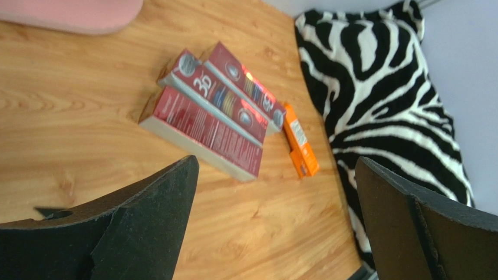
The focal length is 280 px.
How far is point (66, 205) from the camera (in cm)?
29.2
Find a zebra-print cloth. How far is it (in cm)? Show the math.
Pixel: (388, 121)
Endpoints: (330, 143), (445, 110)
Size in pixels = √((445 - 330)² + (143 - 110)²) = 120 px
Actual size ≈ 33.1 cm
Depth = focal length × actual size / size in pixels = 280 × 33.1 / 120 = 77.2 cm
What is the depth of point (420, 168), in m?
0.69
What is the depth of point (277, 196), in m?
0.55
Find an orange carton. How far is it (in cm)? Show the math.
Pixel: (301, 154)
Endpoints: (284, 116), (311, 176)
Size in pixels = √((311 - 284)² + (176 - 116)²) = 66 px
Actual size ≈ 14.1 cm
Depth = focal length × actual size / size in pixels = 280 × 14.1 / 66 = 59.8 cm
